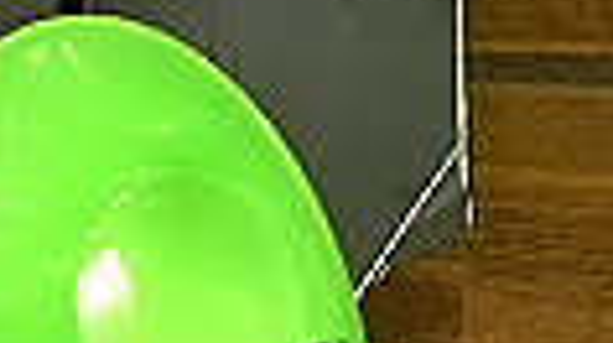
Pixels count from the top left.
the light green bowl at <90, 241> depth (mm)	176
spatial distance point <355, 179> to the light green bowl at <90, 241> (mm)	260
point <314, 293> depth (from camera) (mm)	137
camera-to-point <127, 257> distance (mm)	170
